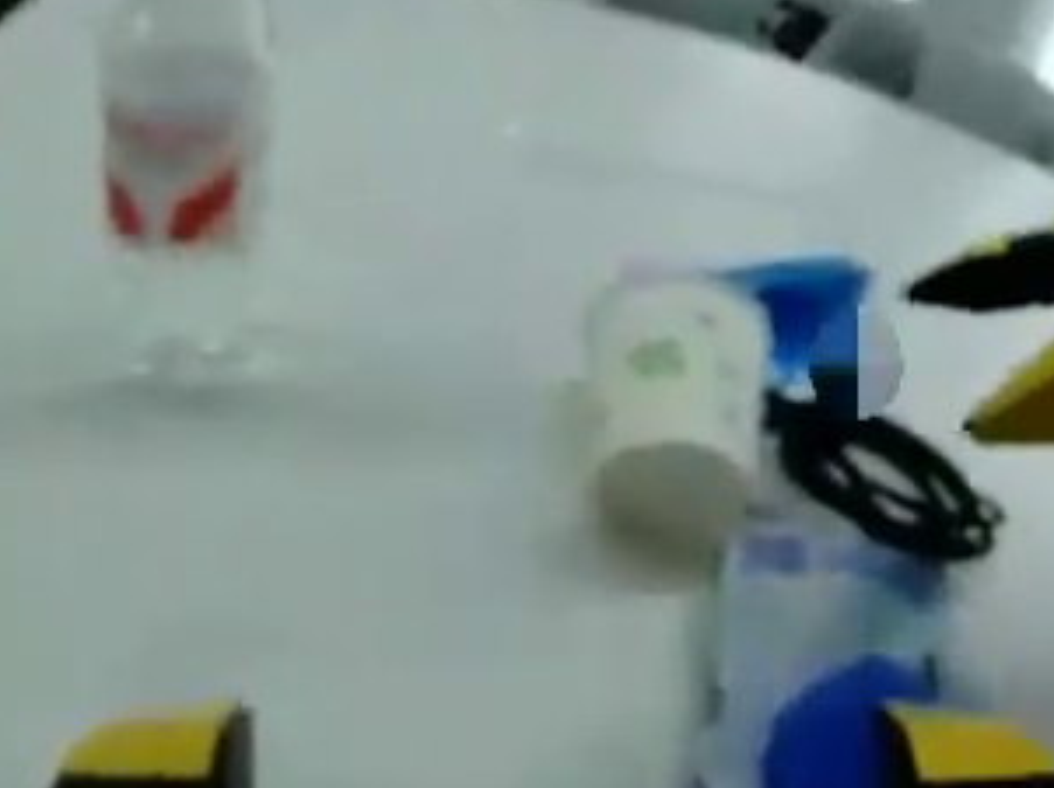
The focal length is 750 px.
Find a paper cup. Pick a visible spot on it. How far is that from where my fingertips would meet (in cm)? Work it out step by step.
Where the fingertips would meet: at (535, 704), depth ≈ 12.4 cm
Paper cup: at (681, 344), depth ≈ 25.2 cm
Ahead = object depth - fingertip depth = 25.2 - 12.4 = 12.8 cm
Right of the fingertips ≈ 4.7 cm
Down from the fingertips ≈ -7.5 cm
Total distance = √(ahead² + right² + down²) = √(12.8² + 4.7² + (-7.5)²) = 15.6 cm
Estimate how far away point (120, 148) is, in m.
0.180
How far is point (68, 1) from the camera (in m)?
0.537
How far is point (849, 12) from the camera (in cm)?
203.4
